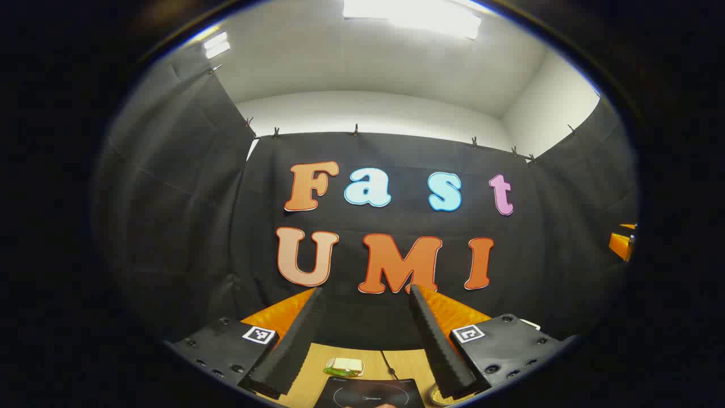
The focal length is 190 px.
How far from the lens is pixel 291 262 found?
2.397ft

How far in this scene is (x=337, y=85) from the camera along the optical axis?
64.27 inches

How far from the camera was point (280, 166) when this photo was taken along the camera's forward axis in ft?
3.051

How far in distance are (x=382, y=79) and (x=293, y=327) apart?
2142 mm

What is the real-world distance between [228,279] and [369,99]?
208.6 cm

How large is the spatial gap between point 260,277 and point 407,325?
0.730 meters

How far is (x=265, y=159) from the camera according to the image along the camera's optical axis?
0.943 meters

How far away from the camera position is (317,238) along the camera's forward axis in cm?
75.6

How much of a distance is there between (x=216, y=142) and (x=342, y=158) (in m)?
0.700

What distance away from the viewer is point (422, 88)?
1534mm

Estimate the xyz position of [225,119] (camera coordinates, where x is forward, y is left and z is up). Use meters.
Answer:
(0.677, 0.753, 0.530)

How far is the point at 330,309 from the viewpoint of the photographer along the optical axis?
25.99 inches

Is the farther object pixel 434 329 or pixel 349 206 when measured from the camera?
pixel 349 206

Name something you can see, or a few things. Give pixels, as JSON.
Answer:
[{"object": "worktop", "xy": [317, 369]}, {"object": "induction cooktop", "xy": [371, 395]}]

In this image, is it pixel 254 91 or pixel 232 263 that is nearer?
pixel 232 263

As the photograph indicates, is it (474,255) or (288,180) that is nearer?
(474,255)

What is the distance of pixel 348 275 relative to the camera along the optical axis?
0.700 meters

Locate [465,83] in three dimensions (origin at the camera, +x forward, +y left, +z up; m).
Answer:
(1.274, -1.093, 1.465)
